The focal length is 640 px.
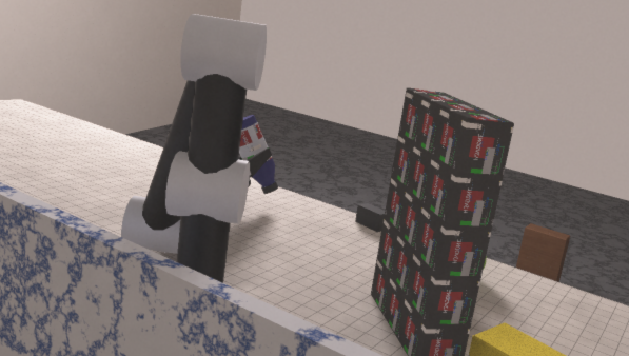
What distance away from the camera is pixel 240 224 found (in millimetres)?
1122

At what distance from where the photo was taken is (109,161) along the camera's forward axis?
4.517 ft

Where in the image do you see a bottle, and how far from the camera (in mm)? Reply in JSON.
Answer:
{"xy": [254, 147], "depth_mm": 1175}

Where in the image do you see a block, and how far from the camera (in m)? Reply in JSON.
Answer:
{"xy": [370, 217], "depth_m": 1.186}

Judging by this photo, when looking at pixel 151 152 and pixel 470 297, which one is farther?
pixel 151 152

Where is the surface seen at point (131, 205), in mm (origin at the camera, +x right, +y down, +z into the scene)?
(-253, 38, 908)

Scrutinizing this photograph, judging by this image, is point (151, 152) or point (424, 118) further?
point (151, 152)

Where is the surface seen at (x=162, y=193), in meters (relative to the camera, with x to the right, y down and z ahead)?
(-0.196, 0.020, 0.848)

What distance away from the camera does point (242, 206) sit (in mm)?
759

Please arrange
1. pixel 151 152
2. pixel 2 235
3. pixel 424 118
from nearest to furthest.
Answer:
pixel 2 235 → pixel 424 118 → pixel 151 152

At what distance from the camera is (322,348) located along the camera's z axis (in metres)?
0.47

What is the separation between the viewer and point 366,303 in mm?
892

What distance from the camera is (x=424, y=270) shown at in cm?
74.1

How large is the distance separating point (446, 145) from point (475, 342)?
247 millimetres

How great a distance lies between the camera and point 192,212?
72.6 cm

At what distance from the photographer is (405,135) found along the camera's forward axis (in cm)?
83.2

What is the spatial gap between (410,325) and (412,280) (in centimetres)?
5.4

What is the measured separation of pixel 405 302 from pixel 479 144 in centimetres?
23.4

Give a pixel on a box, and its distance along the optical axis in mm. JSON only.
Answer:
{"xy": [438, 224], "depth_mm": 710}

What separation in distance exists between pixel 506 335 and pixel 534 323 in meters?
0.14
